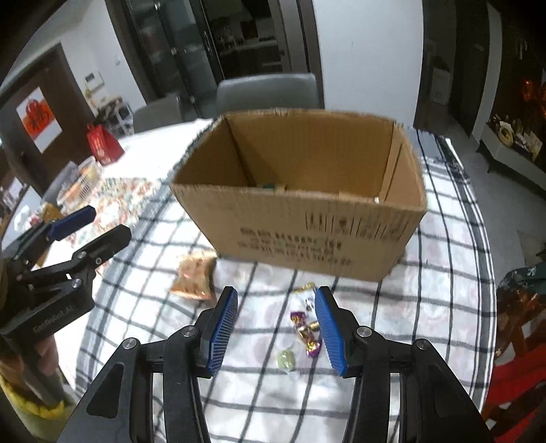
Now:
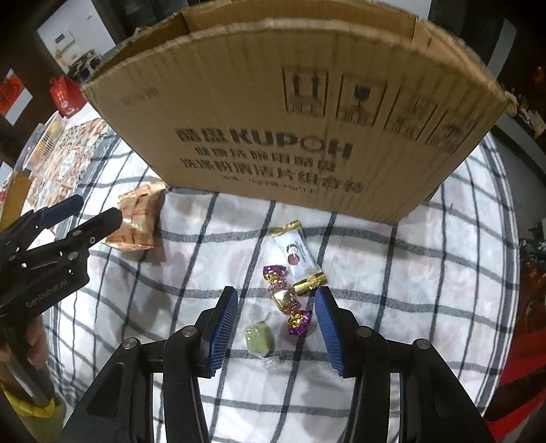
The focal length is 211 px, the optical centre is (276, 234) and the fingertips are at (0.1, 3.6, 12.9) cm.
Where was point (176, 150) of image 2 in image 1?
[236, 237]
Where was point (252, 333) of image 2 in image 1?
[281, 356]
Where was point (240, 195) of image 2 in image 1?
[273, 264]
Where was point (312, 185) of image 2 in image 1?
[321, 261]
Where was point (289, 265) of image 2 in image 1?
[307, 311]
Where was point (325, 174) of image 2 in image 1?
[328, 255]
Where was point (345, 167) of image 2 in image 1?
[339, 252]
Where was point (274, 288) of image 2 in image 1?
[297, 326]
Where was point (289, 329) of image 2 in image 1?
[307, 353]
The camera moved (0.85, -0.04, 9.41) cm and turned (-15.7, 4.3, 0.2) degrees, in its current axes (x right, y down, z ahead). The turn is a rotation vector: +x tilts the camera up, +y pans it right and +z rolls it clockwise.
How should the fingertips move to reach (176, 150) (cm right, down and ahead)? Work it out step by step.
In image 1: (236, 237)
Lens distortion: too large to triangulate
Depth by eye ~ 13.1 cm
Right of the camera ~ -7.1 cm
Down from the camera ~ -6.1 cm
Offset = (right, down, depth) - fingertips = (-7.1, -6.1, 13.1) - (0.1, 3.6, 12.9) = (-7.2, -9.7, 0.2) cm
Would the fingertips close on that exact spot? no
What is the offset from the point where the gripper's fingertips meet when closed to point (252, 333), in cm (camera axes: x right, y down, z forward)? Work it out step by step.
In image 1: (281, 356)
Lens distortion: too large to triangulate
Depth by eye ~ 15.1 cm
Right of the camera ~ -1.8 cm
Down from the camera ~ 7.7 cm
Offset = (right, down, depth) - fingertips = (-1.8, 7.7, 15.1) - (0.1, 3.6, 12.9) = (-1.9, 4.1, 2.2) cm
Would the fingertips close on that exact spot? no
